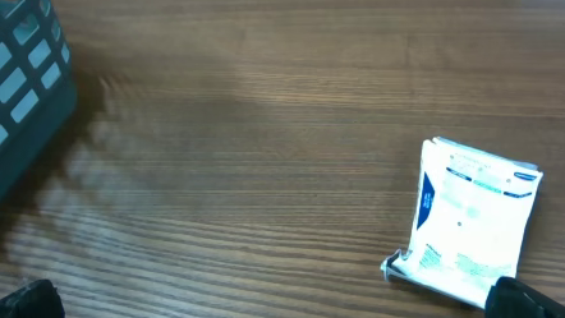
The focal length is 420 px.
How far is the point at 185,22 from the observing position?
17.21 inches

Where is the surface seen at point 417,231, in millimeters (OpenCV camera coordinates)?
(87, 47, 270)

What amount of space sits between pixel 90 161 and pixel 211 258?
13.6 centimetres

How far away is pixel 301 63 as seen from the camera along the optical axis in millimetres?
395

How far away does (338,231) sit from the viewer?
0.967 feet

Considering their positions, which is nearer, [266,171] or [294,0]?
[266,171]

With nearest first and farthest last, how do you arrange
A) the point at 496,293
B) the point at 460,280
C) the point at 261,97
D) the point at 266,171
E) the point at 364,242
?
the point at 496,293 < the point at 460,280 < the point at 364,242 < the point at 266,171 < the point at 261,97

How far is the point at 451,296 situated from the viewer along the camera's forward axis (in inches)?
9.86

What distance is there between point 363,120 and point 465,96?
96mm

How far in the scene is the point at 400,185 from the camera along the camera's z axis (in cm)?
31.5

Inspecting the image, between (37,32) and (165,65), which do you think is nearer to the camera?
(37,32)

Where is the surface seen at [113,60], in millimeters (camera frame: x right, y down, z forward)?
(-167, -97, 406)

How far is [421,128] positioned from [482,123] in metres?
0.052

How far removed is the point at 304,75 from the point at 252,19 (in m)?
0.101

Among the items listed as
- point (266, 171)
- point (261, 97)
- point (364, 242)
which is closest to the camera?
point (364, 242)

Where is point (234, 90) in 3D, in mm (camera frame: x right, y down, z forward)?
(-44, -63, 377)

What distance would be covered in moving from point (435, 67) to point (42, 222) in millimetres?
357

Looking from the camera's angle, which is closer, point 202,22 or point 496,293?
point 496,293

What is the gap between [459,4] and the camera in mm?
438

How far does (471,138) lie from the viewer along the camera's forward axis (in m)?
0.338

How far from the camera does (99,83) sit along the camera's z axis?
0.387 meters

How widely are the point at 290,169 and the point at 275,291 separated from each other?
96mm

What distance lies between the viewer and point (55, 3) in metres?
0.466
